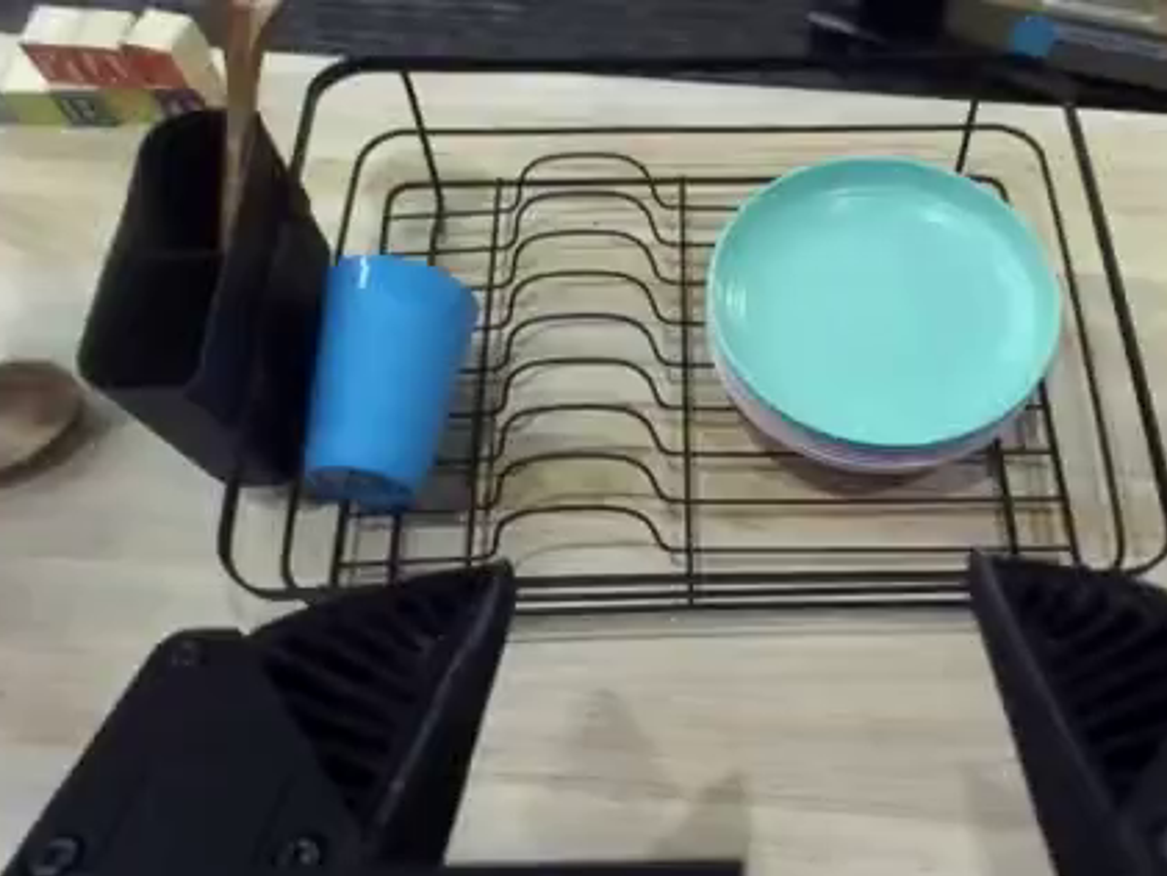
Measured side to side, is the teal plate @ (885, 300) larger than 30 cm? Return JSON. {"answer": false}
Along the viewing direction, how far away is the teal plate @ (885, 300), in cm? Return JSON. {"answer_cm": 52.4}
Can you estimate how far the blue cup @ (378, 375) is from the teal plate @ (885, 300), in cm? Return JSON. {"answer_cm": 25.3}
